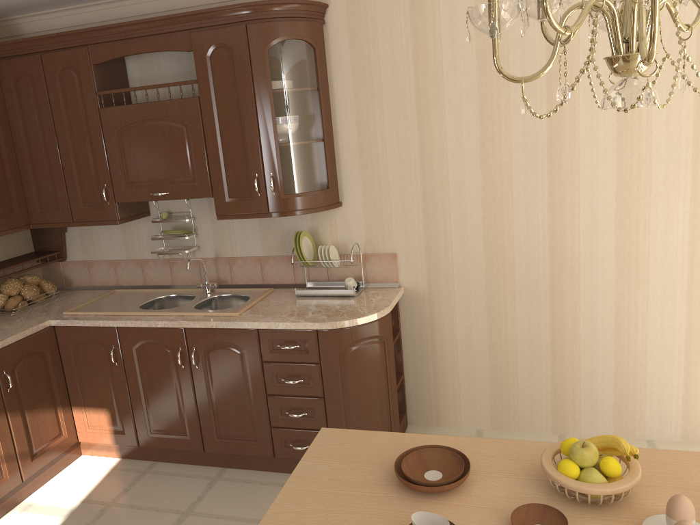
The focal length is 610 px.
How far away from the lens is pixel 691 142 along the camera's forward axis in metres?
2.74

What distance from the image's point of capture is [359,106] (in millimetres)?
3128

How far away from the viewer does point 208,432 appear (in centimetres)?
317

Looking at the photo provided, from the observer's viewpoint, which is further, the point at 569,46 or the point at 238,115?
the point at 238,115

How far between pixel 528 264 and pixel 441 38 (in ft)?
3.93

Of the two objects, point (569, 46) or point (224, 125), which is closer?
point (569, 46)

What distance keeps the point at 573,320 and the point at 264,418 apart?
5.38 ft

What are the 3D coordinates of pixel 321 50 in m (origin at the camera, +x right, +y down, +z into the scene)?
(-0.14, -1.06, 3.04)

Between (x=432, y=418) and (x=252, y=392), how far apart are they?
1068 mm

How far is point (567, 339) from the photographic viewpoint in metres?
3.12

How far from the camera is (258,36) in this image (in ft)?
9.46

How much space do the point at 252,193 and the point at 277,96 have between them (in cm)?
50

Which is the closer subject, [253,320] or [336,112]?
[253,320]

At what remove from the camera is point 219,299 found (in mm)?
3458

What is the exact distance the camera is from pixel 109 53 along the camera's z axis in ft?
10.3

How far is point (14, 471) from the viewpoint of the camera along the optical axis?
9.93 ft

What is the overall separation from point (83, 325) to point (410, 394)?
5.98 feet

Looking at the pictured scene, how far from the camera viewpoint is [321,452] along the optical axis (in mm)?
1818

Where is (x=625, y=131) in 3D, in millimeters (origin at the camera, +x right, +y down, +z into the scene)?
(1275, -607, 2810)

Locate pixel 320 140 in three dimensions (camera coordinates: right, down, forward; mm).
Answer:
(-152, -623, 3096)

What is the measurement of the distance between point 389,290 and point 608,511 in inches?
74.4
